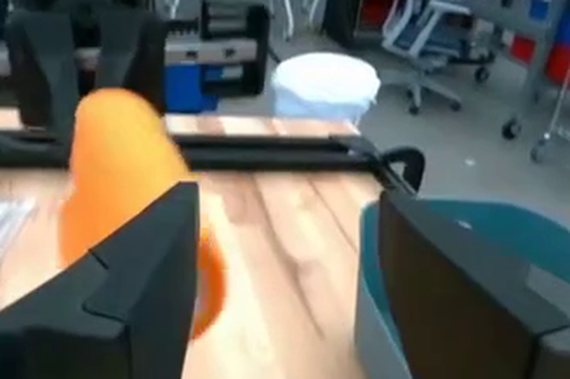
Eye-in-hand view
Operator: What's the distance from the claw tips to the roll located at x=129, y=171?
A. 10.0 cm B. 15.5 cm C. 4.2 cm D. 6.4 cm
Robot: D
